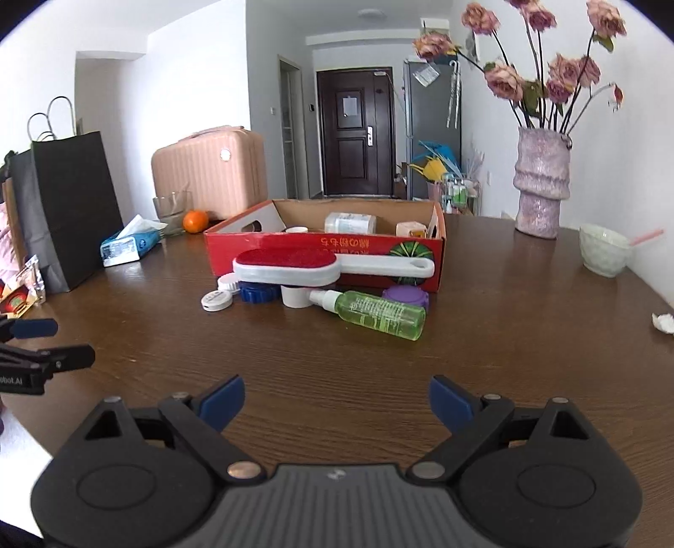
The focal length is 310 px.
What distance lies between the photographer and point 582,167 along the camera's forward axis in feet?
2.005

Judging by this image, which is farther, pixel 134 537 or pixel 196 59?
pixel 196 59

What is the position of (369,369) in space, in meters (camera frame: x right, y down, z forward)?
(0.026, 0.055, 0.262)

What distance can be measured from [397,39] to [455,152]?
2.414 meters

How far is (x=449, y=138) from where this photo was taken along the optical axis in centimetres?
265.5

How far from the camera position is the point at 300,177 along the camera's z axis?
4031 millimetres

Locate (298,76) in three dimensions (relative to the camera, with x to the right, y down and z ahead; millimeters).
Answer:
(-546, -3119, 3419)

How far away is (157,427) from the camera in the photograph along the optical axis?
7.4cm

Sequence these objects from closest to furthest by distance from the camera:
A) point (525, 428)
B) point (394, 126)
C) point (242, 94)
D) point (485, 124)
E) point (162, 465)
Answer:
point (162, 465)
point (525, 428)
point (485, 124)
point (242, 94)
point (394, 126)

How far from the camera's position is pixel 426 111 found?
2.567 metres

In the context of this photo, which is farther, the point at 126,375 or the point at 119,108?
the point at 119,108

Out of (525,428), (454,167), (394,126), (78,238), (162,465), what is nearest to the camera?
(162,465)

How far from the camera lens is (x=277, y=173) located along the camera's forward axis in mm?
3310

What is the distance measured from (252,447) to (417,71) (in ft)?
10.854

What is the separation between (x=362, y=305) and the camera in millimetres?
306

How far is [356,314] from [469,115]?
267.0 cm

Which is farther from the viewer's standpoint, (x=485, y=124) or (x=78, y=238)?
(x=485, y=124)

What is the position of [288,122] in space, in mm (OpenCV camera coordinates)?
(-643, -2344, 3499)

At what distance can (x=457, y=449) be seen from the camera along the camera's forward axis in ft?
0.207

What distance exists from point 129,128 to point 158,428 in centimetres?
416.2

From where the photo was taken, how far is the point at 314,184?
4.568 m

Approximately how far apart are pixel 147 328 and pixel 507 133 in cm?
173.2

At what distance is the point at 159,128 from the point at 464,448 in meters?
3.814
